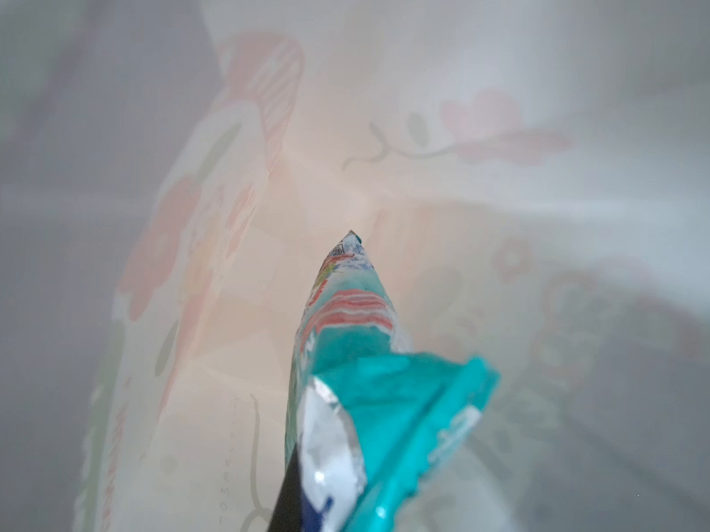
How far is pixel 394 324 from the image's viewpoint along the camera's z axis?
3.49 inches

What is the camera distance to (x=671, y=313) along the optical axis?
0.559 ft

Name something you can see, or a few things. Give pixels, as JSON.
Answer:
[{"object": "bag", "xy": [470, 138]}, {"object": "teal-red snack", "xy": [359, 322]}]

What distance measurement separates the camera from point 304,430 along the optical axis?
0.207ft

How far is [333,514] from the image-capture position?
57 mm

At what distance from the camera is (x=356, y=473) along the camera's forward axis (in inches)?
2.30

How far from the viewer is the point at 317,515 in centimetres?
5.9

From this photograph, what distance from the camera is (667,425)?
0.16 meters

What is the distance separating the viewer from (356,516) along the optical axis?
0.06 metres
